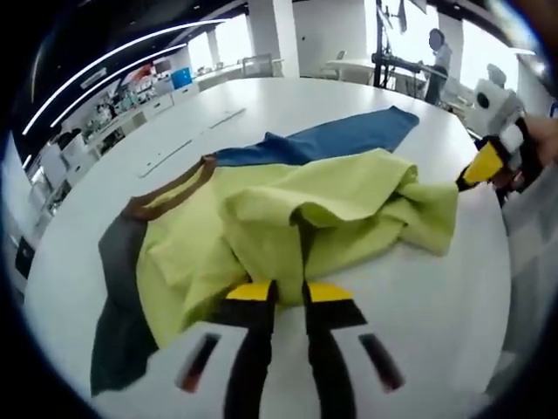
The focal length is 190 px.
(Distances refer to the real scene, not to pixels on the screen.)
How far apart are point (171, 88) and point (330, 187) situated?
276.5 cm

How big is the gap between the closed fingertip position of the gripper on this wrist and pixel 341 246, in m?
0.051

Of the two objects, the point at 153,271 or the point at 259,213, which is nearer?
the point at 259,213

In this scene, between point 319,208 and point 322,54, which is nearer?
point 319,208

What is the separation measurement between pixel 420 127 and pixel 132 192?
1.931 feet

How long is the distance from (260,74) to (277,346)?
2989 millimetres

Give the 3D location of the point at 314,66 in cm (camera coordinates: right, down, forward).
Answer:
(72.2, -367.1, 384.9)

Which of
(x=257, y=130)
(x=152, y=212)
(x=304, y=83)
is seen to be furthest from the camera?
(x=304, y=83)

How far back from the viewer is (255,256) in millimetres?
121

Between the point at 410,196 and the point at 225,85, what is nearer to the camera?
the point at 410,196

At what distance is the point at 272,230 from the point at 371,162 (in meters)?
0.120

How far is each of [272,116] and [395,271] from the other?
1.151ft

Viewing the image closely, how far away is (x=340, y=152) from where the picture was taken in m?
0.234

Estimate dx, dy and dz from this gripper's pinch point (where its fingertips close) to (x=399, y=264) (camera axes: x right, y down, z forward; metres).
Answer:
(0.099, 0.000, 0.007)

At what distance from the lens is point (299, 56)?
12.456 feet

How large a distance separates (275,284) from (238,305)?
0.119 feet

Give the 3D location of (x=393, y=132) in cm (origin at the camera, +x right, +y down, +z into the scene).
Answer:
(19.4, -13.3, 27.7)

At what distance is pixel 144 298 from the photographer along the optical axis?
0.385ft

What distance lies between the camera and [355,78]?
193.6 cm

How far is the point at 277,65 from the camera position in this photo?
277.8 centimetres

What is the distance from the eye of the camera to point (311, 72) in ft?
13.179

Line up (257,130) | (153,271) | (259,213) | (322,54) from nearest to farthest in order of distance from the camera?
1. (259,213)
2. (153,271)
3. (257,130)
4. (322,54)

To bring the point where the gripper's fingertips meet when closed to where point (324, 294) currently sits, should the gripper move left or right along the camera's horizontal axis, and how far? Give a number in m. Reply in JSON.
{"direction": "right", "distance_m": 0.024}

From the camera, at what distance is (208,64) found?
4.159 m

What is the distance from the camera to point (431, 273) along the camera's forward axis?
118mm

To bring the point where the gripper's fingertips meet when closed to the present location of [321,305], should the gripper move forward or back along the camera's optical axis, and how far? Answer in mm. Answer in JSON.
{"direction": "back", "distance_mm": 39}

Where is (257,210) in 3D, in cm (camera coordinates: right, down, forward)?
(-1.8, 0.3, 11.0)
